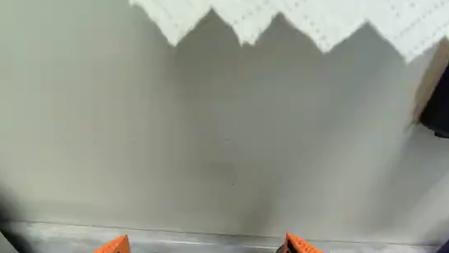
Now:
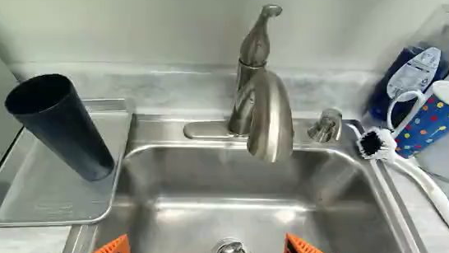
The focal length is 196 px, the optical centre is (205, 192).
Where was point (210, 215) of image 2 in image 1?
out of view
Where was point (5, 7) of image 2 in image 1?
[21, 180]
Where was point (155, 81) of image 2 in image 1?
[170, 249]
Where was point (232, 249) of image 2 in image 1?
out of view
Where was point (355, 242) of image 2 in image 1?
out of view
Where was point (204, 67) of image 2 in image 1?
[226, 237]
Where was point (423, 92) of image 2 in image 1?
out of view
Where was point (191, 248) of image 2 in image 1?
out of view
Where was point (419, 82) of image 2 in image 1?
out of view
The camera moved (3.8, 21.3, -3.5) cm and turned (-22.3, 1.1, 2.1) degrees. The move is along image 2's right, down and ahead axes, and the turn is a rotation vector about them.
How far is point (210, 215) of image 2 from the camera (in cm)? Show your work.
In image 1: out of view, so can't triangulate
Depth by eye ≈ 54.6 cm
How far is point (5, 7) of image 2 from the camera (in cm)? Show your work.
In image 1: (21, 180)
Lens distortion: too large to triangulate
Depth by eye ≈ 34.3 cm
